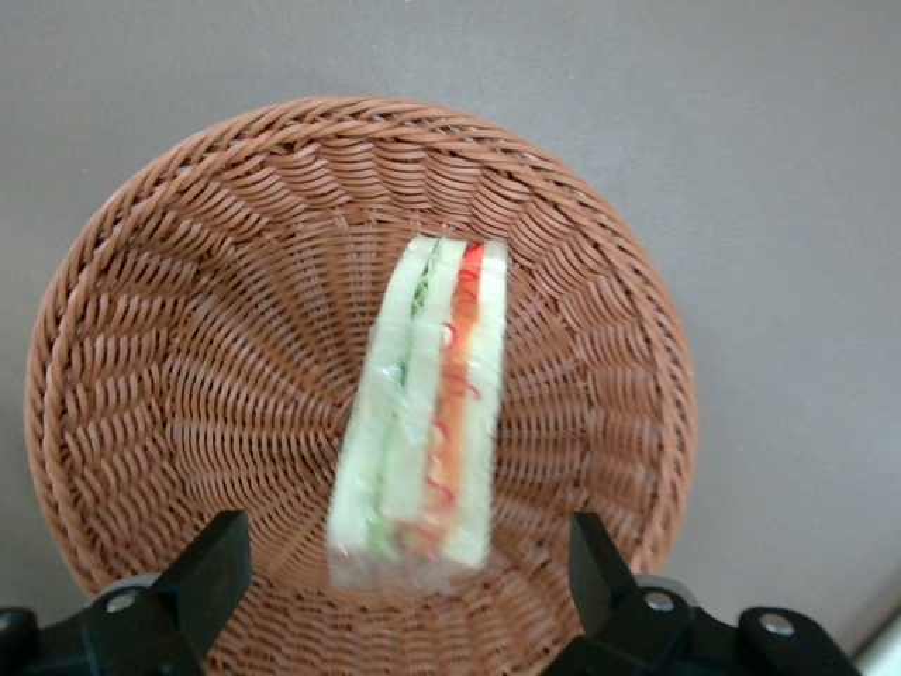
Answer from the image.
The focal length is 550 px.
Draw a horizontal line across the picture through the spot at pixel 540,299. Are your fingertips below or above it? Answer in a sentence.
In the picture, the fingertips are below the spot at pixel 540,299.
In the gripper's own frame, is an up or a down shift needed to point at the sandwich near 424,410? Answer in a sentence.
For pointing at the sandwich near 424,410, the required vertical shift in the gripper's own frame is up.
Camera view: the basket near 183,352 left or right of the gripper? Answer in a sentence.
The basket near 183,352 is positioned to the gripper's left.
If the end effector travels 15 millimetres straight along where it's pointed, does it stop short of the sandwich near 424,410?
yes
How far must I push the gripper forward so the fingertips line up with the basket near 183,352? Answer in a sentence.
Along where the gripper points, the separation between its tips and the basket near 183,352 is 12.0 centimetres.
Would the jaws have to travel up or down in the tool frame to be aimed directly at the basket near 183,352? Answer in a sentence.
To aim directly at the basket near 183,352, the end effector must shift, in its own frame, up.
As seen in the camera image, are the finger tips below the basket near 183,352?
Yes.
